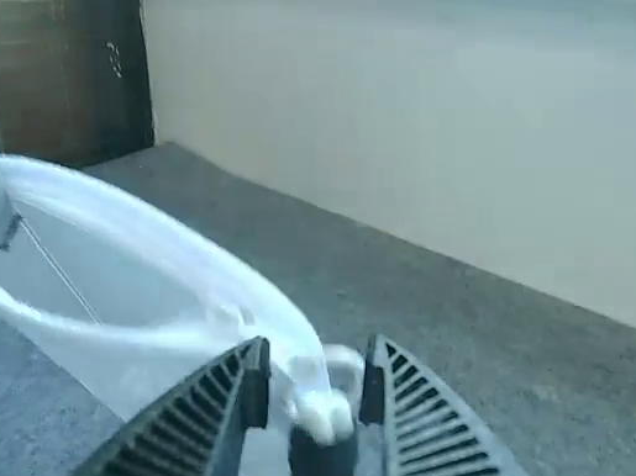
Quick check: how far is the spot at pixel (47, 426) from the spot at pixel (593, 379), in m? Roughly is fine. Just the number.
0.36
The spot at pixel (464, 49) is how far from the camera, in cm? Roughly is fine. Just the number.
46
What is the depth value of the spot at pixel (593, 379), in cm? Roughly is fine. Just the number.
39
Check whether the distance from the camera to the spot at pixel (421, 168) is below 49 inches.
Yes
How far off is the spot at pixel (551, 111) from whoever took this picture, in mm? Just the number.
436
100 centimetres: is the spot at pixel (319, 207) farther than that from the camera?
No
